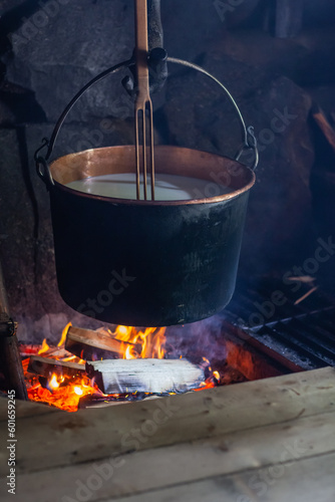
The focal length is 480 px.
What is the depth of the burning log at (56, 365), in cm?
318.9
